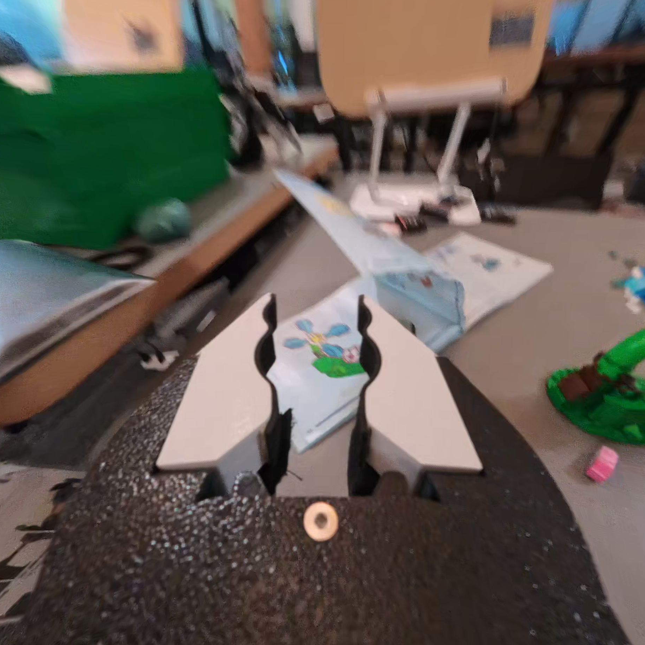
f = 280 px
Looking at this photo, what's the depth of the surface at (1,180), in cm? 24.7 cm
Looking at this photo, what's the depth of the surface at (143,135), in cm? 28.9 cm
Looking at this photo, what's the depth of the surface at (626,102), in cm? 145.8 cm
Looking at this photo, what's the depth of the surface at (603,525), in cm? 16.4 cm
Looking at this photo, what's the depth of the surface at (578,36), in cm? 174.8 cm
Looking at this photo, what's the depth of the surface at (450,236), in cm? 44.2 cm
